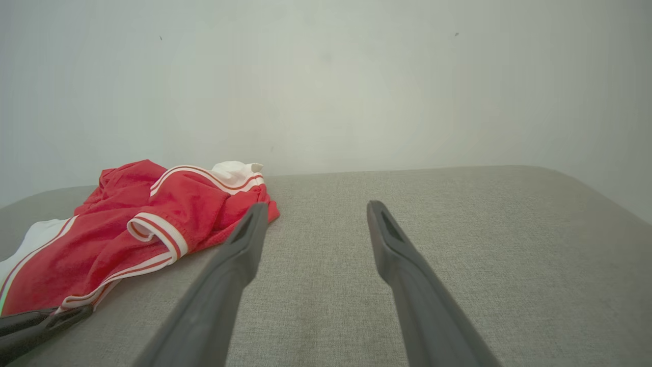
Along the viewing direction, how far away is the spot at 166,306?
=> 212 mm
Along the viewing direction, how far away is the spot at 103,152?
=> 629 mm
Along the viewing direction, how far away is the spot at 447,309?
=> 60 mm
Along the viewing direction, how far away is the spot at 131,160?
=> 634 mm
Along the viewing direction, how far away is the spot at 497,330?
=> 178 mm
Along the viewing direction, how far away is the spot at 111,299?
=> 220 mm
